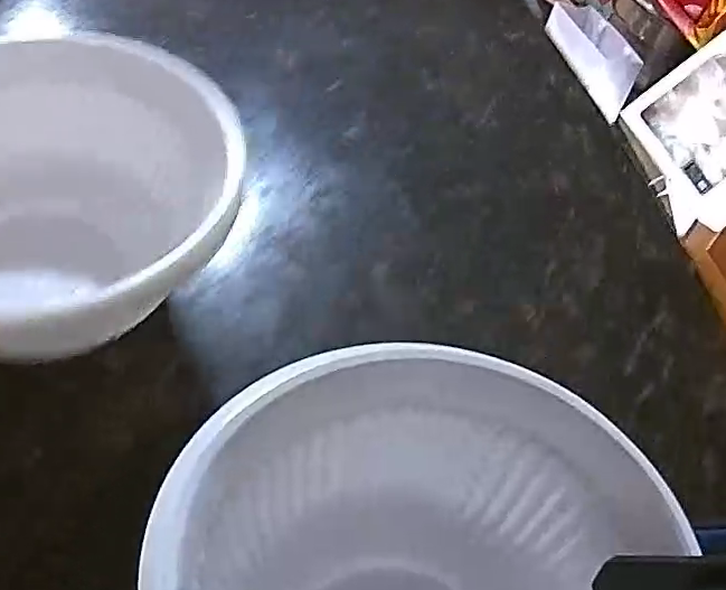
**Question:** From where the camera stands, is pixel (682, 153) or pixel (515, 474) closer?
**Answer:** Pixel (515, 474)

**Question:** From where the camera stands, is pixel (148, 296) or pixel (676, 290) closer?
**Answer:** Pixel (148, 296)

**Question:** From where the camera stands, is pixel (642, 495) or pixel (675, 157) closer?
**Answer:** Pixel (642, 495)

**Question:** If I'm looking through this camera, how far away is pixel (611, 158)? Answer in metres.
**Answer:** 0.388 meters

